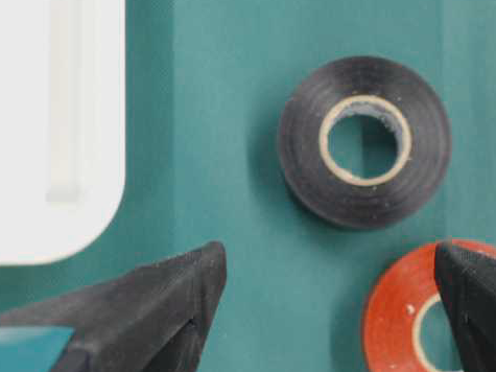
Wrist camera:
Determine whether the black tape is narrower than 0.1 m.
yes
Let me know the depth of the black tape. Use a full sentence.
From the viewpoint of this photo, the black tape is 0.261 m away.
